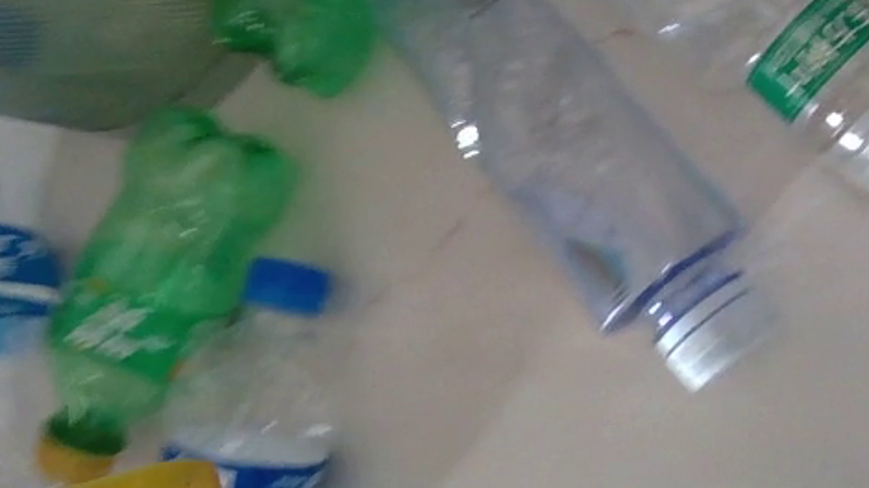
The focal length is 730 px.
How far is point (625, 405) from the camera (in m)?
0.247
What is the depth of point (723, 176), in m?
0.243
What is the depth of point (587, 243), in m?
0.208
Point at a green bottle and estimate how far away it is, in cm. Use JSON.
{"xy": [206, 189], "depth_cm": 26.8}
